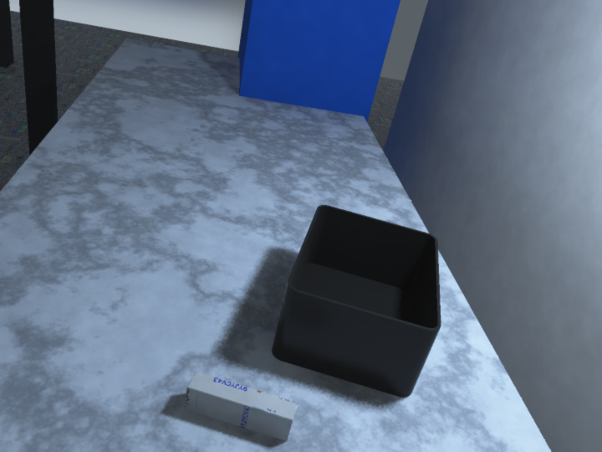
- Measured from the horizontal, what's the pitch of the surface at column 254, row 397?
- 0°.
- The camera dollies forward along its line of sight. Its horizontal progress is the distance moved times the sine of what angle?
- 60°.
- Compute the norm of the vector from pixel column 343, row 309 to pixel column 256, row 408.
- 16.3 centimeters.
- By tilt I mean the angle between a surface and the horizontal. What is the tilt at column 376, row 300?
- 0°.
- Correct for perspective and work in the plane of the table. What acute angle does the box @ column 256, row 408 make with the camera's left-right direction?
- 12°.
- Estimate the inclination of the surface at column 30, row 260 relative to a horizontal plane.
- 0°.
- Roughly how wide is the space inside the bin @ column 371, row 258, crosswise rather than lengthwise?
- 19.9 centimeters.
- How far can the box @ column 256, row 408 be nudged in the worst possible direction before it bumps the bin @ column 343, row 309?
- 9.7 centimeters.
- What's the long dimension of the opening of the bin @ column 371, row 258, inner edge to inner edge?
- 25.0 centimeters.
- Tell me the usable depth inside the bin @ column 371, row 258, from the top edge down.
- 12.0 centimeters.
